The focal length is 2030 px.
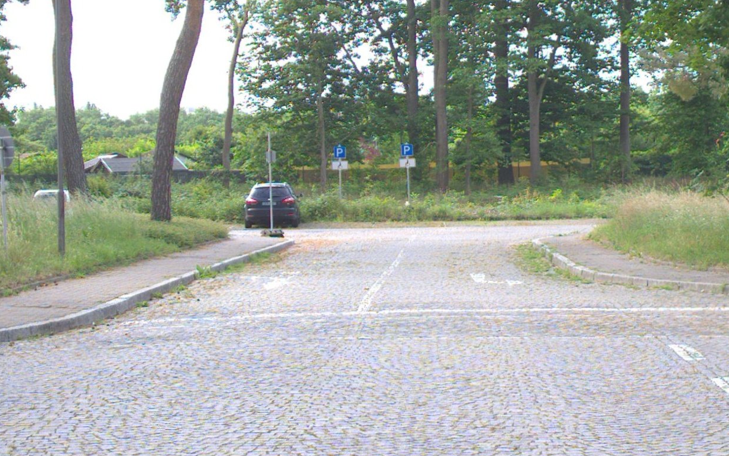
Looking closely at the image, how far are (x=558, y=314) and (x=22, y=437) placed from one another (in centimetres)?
1121

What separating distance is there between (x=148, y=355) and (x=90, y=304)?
701 cm

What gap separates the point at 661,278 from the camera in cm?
2927

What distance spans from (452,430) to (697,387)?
10.1 ft

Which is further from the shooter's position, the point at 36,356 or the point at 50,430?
the point at 36,356

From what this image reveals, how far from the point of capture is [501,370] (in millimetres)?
15742

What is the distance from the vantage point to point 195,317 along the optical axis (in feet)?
78.7

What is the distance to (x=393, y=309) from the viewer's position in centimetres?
2392

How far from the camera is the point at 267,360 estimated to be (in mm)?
16677

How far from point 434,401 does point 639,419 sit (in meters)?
1.64

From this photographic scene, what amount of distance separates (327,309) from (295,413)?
11163 millimetres

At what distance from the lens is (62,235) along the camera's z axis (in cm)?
3193

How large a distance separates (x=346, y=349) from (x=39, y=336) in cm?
480

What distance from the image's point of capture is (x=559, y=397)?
1368 centimetres

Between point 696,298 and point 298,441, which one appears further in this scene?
point 696,298

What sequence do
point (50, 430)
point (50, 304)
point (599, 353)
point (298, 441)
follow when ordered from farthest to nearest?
point (50, 304) → point (599, 353) → point (50, 430) → point (298, 441)

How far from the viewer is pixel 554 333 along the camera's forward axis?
19599mm

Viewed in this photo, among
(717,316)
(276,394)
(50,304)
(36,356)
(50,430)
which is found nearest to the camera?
(50,430)

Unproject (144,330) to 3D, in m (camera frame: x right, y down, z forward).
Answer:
(-2.38, 1.10, 22.01)

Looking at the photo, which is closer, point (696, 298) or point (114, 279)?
point (696, 298)

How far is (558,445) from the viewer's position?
11223 millimetres

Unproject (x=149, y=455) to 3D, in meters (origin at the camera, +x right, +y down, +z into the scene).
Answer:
(-1.17, 1.23, 11.10)

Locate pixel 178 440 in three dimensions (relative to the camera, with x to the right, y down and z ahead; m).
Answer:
(-1.07, 1.21, 11.65)
